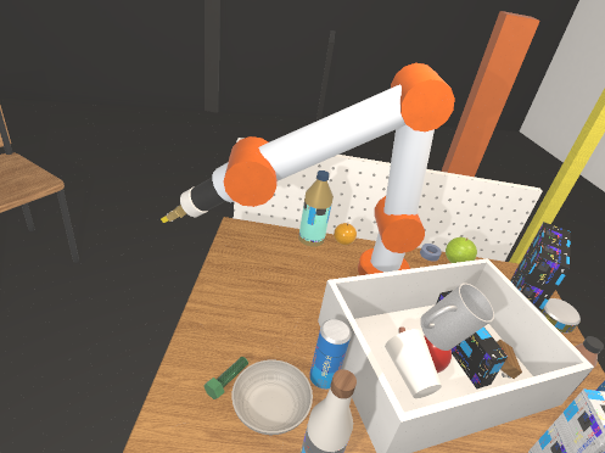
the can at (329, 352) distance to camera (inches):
27.6
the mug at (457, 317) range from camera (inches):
28.5
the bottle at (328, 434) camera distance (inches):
21.3
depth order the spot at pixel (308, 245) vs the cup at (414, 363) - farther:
spot at pixel (308, 245)
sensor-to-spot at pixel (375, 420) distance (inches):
26.6
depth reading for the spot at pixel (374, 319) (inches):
36.0
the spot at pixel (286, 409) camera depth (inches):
28.2
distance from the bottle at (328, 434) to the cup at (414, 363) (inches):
9.5
